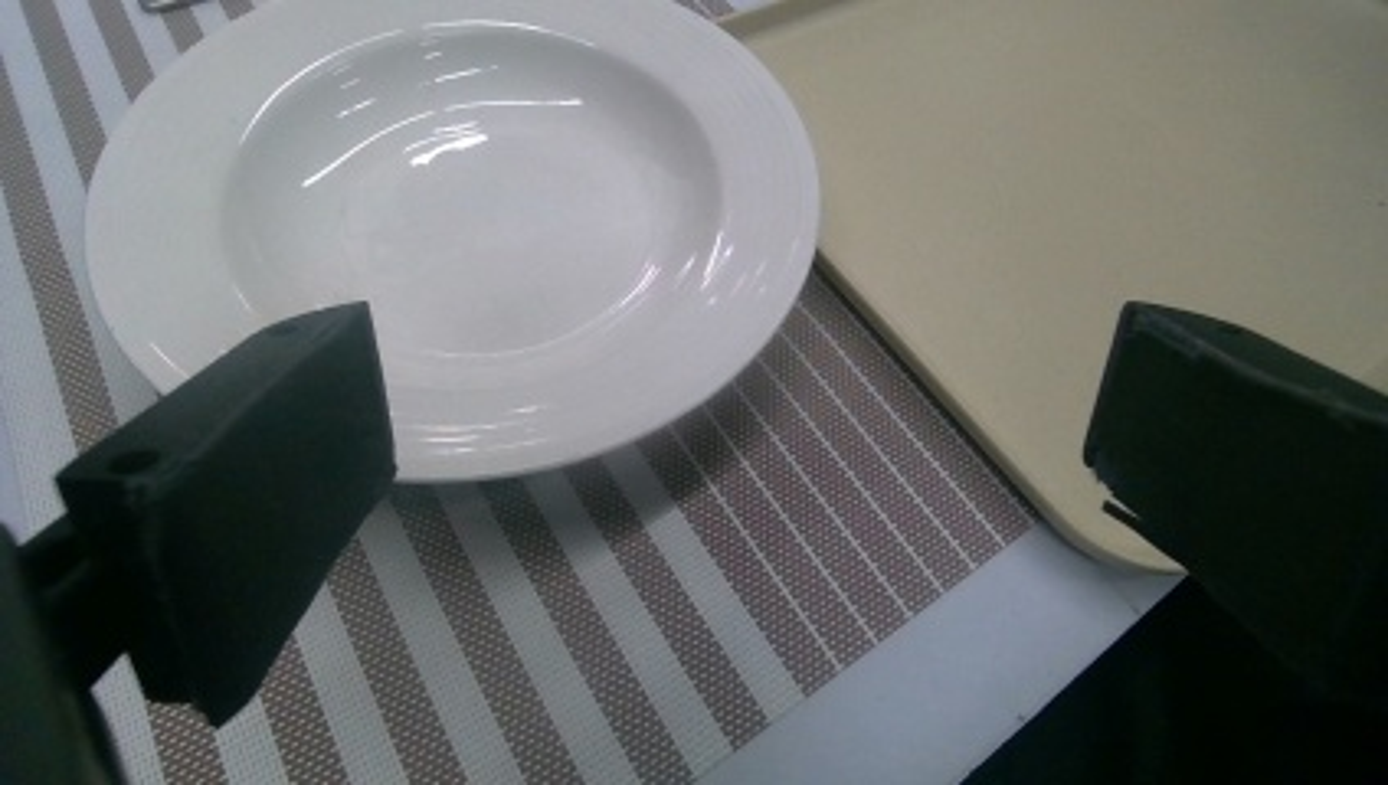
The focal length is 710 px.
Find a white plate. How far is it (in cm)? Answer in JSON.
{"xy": [512, 168], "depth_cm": 25.5}
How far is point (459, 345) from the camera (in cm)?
21.8
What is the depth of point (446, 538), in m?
0.193
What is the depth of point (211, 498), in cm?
6.1
